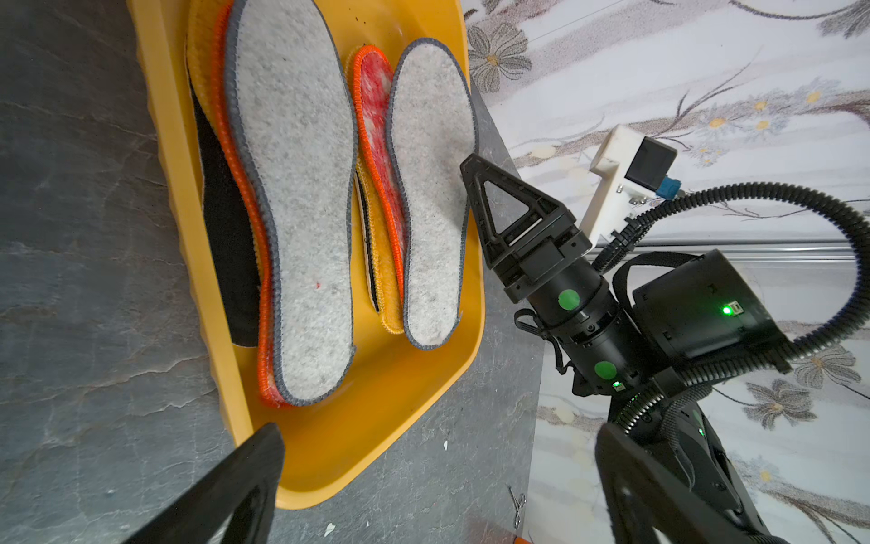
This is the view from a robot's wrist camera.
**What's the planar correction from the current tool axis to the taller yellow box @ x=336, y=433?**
7.5 cm left, then 10.7 cm down

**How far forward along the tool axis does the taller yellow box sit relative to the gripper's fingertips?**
8.1 cm

